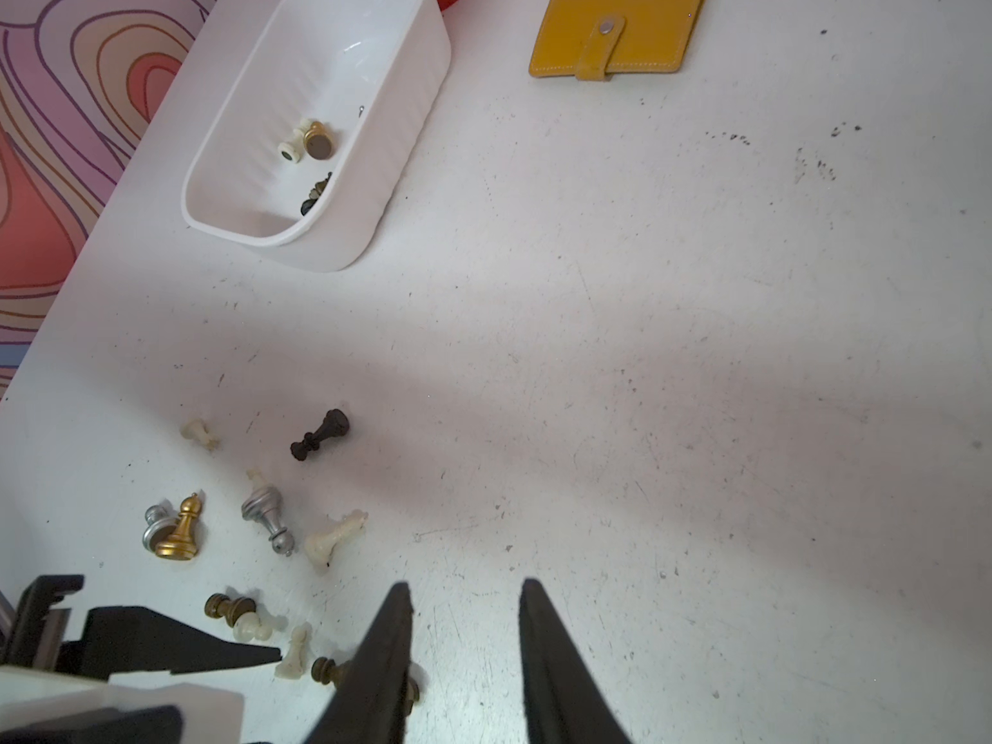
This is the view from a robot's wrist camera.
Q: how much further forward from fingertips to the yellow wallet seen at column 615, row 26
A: 298 mm ahead.
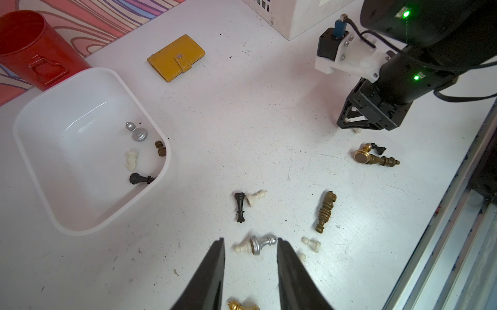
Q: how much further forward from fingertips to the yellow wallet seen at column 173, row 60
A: 352 mm ahead.
